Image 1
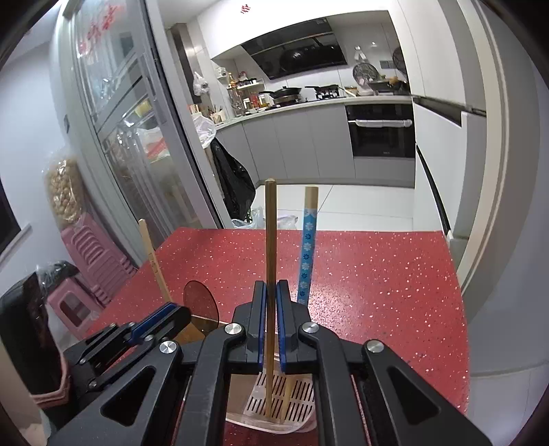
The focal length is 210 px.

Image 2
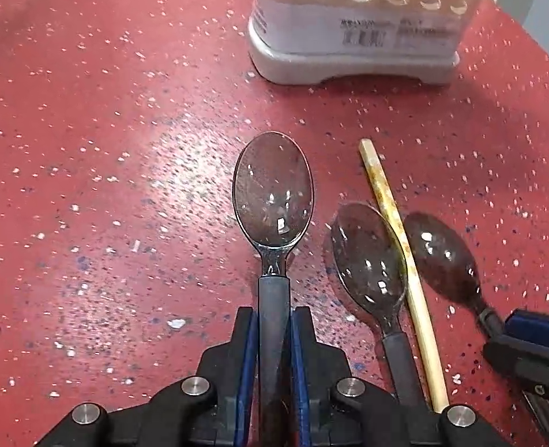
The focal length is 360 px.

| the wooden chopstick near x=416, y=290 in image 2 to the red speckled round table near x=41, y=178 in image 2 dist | 0.7 ft |
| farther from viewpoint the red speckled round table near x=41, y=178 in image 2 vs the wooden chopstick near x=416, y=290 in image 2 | the red speckled round table |
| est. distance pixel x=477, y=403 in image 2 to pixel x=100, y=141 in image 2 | 0.8 ft |
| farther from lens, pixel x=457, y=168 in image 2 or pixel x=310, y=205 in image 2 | pixel x=457, y=168 in image 2 |
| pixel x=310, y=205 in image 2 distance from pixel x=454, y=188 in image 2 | 0.4 ft |
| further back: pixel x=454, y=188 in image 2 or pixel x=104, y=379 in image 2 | pixel x=454, y=188 in image 2 |
